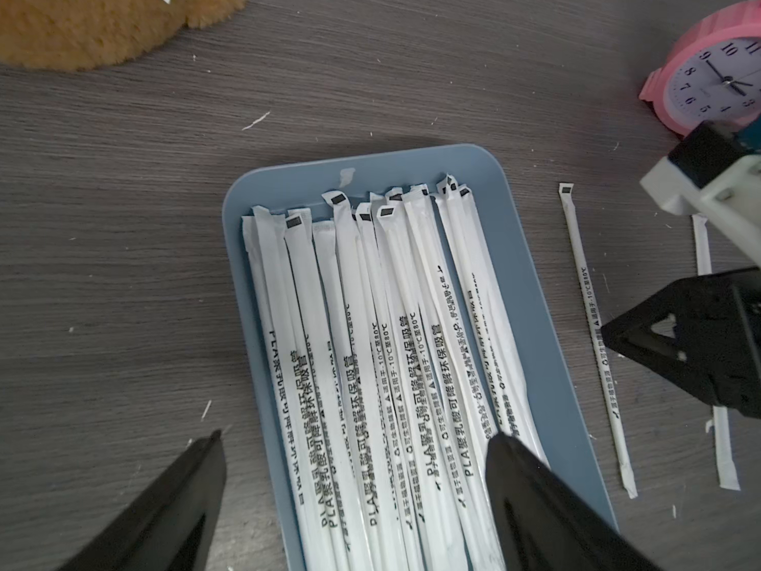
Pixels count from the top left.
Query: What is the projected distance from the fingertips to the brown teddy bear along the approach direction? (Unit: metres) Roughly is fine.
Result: 0.15
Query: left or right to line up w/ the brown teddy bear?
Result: left
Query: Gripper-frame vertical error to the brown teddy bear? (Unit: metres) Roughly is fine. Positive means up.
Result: 0.11
